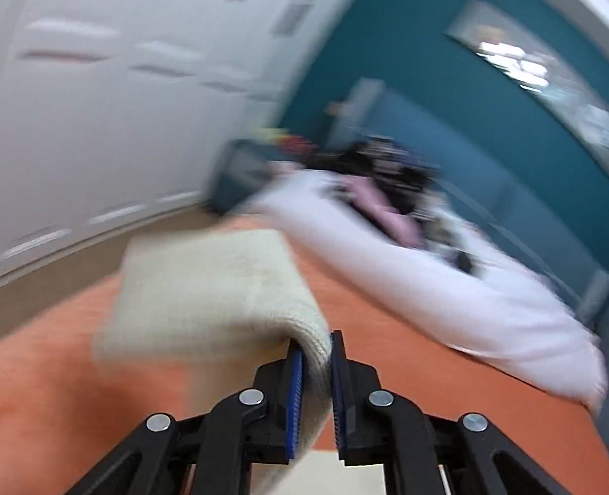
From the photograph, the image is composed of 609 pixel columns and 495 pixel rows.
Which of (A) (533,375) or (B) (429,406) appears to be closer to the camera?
(B) (429,406)

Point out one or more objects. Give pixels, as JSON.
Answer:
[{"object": "raised cream sleeve", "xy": [218, 294]}]

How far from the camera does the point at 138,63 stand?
0.669 meters

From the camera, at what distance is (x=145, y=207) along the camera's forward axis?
1146 millimetres

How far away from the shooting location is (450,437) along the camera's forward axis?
62mm

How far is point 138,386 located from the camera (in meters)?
0.255

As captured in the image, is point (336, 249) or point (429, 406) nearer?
point (429, 406)

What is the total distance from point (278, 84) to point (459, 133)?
3.248 feet

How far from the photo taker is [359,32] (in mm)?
1413

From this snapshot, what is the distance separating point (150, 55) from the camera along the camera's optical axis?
0.688m

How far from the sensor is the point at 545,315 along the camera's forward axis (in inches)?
32.63

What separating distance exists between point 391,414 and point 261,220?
0.696m

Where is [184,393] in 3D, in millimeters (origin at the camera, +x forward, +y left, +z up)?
(280, 129, -153)

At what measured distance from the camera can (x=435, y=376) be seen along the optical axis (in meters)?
0.553

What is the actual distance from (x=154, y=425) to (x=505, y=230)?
1720 mm

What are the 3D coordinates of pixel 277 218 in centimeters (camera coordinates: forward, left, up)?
(72.9, 6.5, 6.8)

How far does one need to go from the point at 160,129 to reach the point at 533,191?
5.983 feet

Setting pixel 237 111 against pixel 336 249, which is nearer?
pixel 336 249
